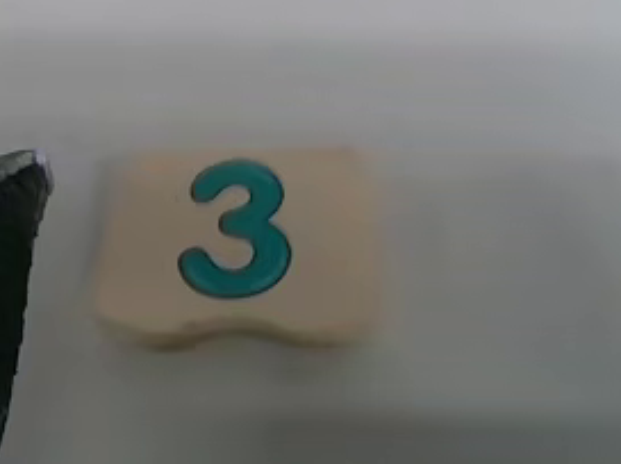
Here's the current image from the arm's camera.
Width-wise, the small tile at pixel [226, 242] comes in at 3.7cm.
